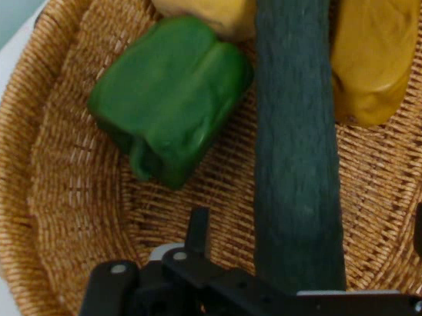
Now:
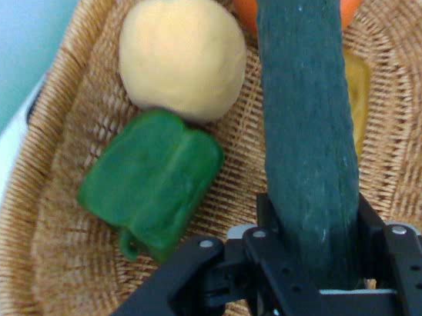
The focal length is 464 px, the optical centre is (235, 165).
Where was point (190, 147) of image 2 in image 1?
[219, 58]
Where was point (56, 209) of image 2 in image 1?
[62, 118]
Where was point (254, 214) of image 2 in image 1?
hidden
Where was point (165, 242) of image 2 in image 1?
[185, 160]
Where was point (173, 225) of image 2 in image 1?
[194, 142]
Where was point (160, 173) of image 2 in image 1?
[184, 82]
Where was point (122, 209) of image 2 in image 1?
[140, 117]
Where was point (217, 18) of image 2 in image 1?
out of view
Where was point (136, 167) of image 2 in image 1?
[158, 74]
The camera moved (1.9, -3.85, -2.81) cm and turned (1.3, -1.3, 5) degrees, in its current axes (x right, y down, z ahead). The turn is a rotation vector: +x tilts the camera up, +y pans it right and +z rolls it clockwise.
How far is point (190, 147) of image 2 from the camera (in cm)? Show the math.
In image 1: (219, 58)
Lens distortion: small
Corrected for the turn = (219, 58) rotated by (-1.3, 1.3, -5) degrees = (221, 70)
Parallax in y = 70 - 147 = -77 px
Pixels from centre = 70 - 165 = -95 px
Depth = (focal length * move down - pixels from centre * move ahead) / parallax = (464 * (-3.85) - (-95) * (-2.81)) / (-77) = (-1786.4 - 266.95) / (-77) = -2053.35 / (-77) = 26.7 cm
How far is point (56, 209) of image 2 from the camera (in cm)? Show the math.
In image 1: (62, 118)
Lens distortion: small
Corrected for the turn = (62, 118) rotated by (-1.3, 1.3, -5) degrees = (71, 144)
Parallax in y = 144 - 209 = -65 px
Pixels from centre = 144 - 165 = -21 px
Depth = (focal length * move down - pixels from centre * move ahead) / parallax = (464 * (-3.85) - (-21) * (-2.81)) / (-65) = (-1786.4 - 59.01) / (-65) = -1845.41 / (-65) = 28.4 cm
